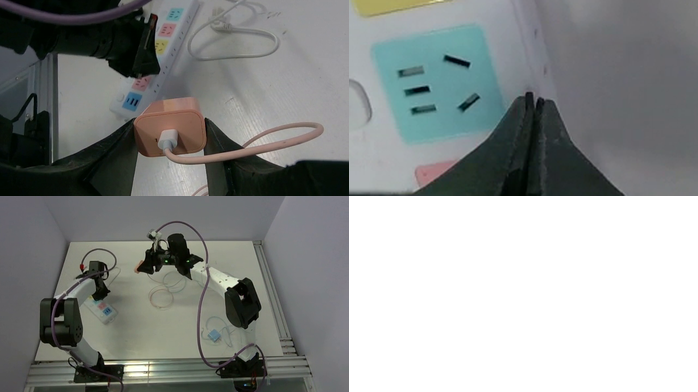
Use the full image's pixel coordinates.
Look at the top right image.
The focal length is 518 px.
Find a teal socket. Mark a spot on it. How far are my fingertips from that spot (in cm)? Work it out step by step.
Where the fingertips would meet: pixel (537, 109), depth ~ 14.9 cm
Teal socket: pixel (435, 84), depth ~ 15.3 cm
Ahead = object depth - fingertip depth = 15.3 - 14.9 = 0.4 cm
Right of the fingertips ~ -3.0 cm
Down from the fingertips ~ -0.7 cm
Distance = sqrt(ahead**2 + right**2 + down**2) = sqrt(0.4**2 + (-3.0)**2 + (-0.7)**2) = 3.1 cm
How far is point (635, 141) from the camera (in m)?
0.190
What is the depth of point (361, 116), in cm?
15.7
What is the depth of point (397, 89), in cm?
15.4
